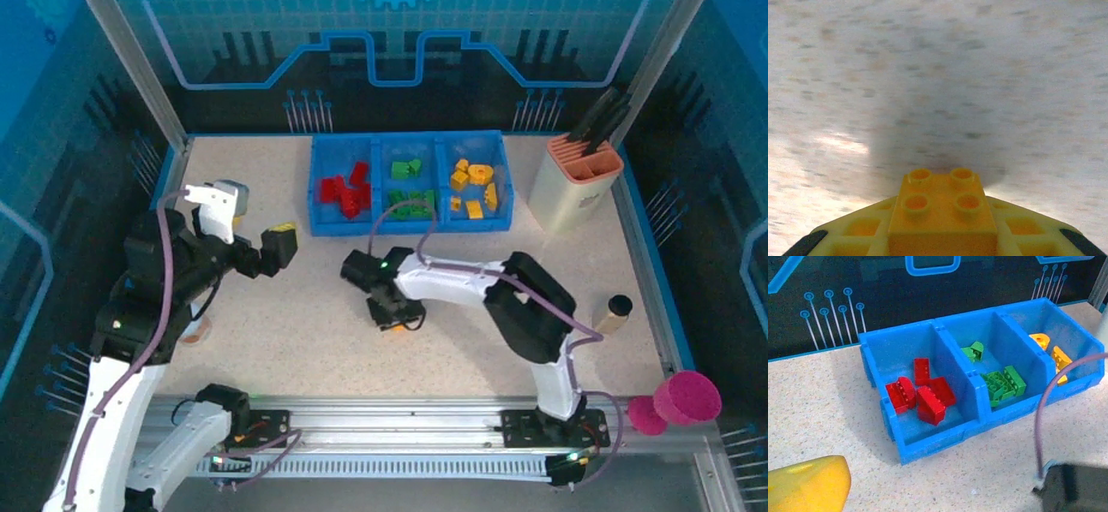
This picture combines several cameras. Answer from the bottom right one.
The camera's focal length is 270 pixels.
Is the tray at (930, 445) less than 70 centimeters away from the gripper tips or not?
Answer:
Yes.
